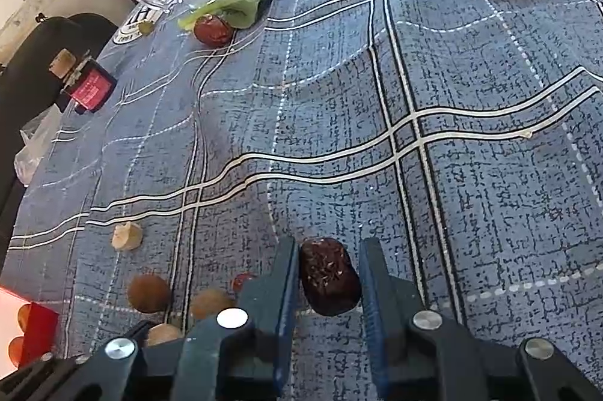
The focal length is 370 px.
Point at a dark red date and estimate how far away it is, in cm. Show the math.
Position in the image: (329, 276)
Edges: (316, 238), (340, 315)
Size in the image = sqrt((340 - 316)^2 + (315 - 238)^2) = 81 px
Physical size ≈ 2.6 cm
Depth = focal length * physical size / size in the image = 370 * 2.6 / 81 = 11.9 cm
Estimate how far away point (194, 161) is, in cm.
25.1
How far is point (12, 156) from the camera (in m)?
0.87
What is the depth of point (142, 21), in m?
0.47
